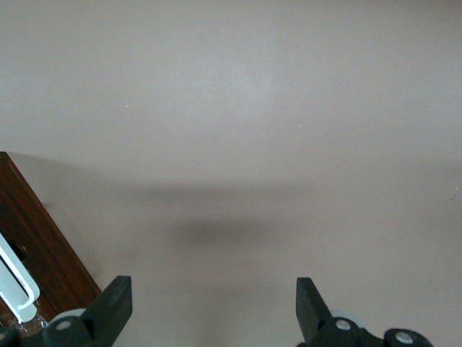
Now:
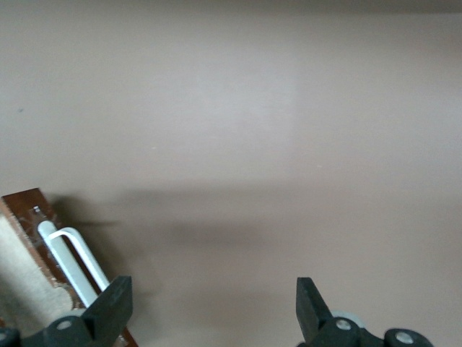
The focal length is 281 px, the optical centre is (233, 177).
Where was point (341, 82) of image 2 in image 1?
[322, 34]
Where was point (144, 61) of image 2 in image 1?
[110, 13]
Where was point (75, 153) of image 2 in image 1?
[42, 113]
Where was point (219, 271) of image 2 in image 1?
[196, 238]
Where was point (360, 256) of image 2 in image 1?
[343, 223]
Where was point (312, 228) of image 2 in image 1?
[293, 193]
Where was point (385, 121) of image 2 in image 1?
[369, 77]
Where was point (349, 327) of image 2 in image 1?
on the gripper
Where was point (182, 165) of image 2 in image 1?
[154, 125]
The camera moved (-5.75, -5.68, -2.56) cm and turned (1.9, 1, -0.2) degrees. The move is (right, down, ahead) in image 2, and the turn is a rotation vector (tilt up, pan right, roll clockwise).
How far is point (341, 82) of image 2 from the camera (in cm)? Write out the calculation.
In image 1: (322, 34)
Lens distortion: small
Corrected for the turn = (322, 34) rotated by (-1.9, -1, 0.2) degrees = (316, 47)
Disparity in y = 47 - 82 = -35 px
Pixels from centre = 47 - 177 = -130 px
Depth = (focal length * move down - pixels from centre * move ahead) / disparity = (281 * (-5.68) - (-130) * (-2.56)) / (-35) = (-1596.08 - 332.8) / (-35) = -1928.88 / (-35) = 55.1 cm
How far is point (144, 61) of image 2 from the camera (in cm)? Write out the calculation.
In image 1: (110, 13)
Lens distortion: small
Corrected for the turn = (110, 13) rotated by (-1.9, -1, 0.2) degrees = (107, 24)
Disparity in x = 107 - 144 = -37 px
Pixels from centre = 107 - 233 = -126 px
Depth = (focal length * move right - pixels from centre * move ahead) / disparity = (281 * (-5.75) - (-126) * (-2.56)) / (-37) = (-1615.75 - 322.56) / (-37) = -1938.31 / (-37) = 52.4 cm
